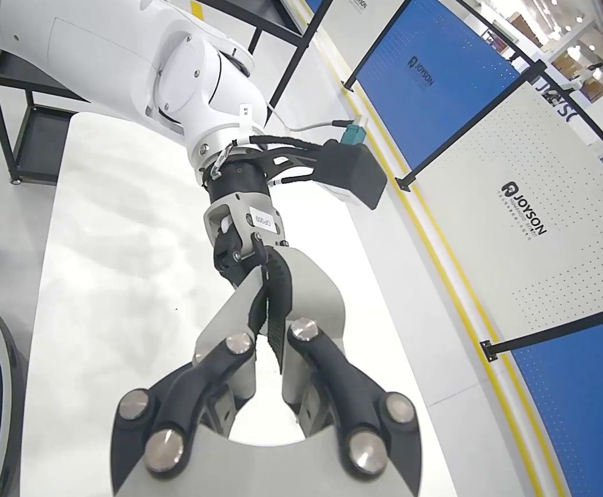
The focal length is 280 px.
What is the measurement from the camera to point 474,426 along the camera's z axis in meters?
1.450

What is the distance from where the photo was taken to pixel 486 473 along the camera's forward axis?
1352 millimetres

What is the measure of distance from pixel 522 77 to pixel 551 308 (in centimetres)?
137.1

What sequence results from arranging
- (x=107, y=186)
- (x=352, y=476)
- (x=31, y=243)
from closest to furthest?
1. (x=352, y=476)
2. (x=107, y=186)
3. (x=31, y=243)

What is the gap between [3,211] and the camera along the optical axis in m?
0.785

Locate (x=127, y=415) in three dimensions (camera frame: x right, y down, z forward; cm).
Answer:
(-4.3, 4.2, 6.3)

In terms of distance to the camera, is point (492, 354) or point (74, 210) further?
point (492, 354)

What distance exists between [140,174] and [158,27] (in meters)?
0.268

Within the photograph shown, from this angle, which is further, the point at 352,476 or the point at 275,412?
the point at 275,412

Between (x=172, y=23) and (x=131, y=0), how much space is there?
0.035 metres

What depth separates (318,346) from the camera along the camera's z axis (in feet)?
0.276

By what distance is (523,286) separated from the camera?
65.19 inches

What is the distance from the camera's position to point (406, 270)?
5.777ft

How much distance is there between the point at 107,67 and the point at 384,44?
9.073 ft

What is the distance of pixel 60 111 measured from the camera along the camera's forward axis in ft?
3.178

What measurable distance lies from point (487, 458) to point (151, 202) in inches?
74.91

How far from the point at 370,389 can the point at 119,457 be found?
0.206ft

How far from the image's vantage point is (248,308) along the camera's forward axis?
10.1 centimetres

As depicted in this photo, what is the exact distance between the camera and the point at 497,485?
135.2cm

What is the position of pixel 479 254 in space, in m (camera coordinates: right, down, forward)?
(1.129, 0.059, 1.848)

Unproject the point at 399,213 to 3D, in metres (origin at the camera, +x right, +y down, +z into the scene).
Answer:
(0.694, -0.228, 2.074)

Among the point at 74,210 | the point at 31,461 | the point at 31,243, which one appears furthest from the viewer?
the point at 31,243

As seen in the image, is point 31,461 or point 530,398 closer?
point 31,461
